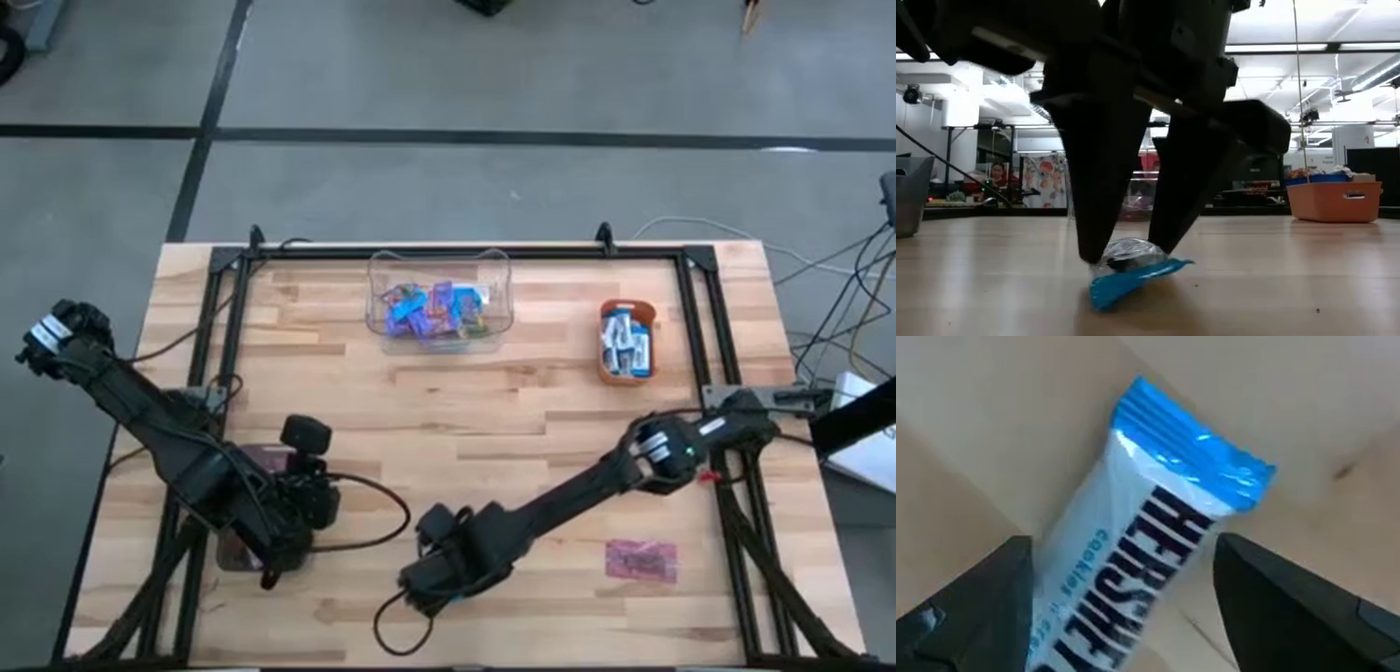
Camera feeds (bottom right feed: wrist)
Q: Wrist camera view: which way, up or down, to aim the gripper at the blue-and-white candy near (x=1163, y=517)? Answer in a sentence.
A: From the wrist cam's viewpoint, getting the tool on the blue-and-white candy near (x=1163, y=517) means going up.
